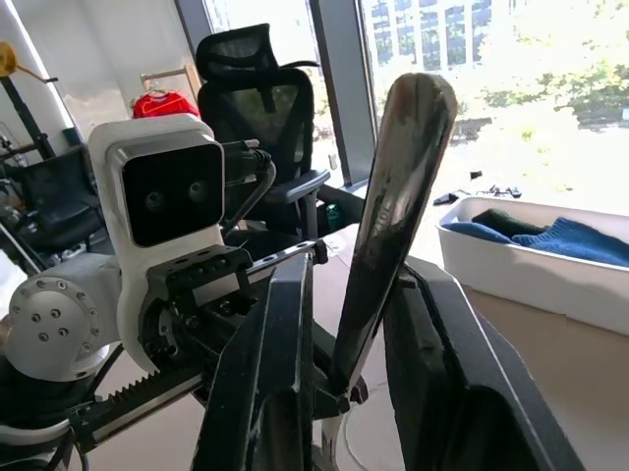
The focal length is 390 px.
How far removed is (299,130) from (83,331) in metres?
0.96

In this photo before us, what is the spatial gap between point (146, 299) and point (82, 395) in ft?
0.49

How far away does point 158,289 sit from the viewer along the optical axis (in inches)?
6.38

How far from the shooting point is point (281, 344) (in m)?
0.06

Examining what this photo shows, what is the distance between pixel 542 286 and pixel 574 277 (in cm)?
3.7

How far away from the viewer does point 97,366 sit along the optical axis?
256 mm

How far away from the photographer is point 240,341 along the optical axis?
0.07 metres

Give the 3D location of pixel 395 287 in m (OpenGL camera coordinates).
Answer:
(0.017, -0.010, -0.078)

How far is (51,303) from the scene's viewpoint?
226 millimetres

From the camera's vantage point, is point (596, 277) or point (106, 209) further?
point (596, 277)

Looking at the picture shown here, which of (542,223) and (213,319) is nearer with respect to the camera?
(213,319)

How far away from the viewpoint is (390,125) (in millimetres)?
76

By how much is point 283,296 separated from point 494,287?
455 mm

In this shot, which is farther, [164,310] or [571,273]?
[571,273]

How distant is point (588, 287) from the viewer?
0.38 m

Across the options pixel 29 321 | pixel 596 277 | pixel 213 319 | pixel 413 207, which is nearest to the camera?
pixel 413 207

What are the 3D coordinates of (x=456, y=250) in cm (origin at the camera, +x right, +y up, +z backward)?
(17.7, -1.4, -47.5)

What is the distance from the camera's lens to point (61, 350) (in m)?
0.23

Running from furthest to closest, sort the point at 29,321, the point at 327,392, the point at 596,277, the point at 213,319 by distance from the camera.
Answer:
the point at 596,277 > the point at 29,321 > the point at 213,319 > the point at 327,392

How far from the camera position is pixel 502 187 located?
669 mm

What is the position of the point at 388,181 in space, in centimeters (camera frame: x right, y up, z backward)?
(1.4, 1.0, -6.8)

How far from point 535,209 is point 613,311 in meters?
0.15

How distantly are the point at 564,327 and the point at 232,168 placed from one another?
16.03 inches
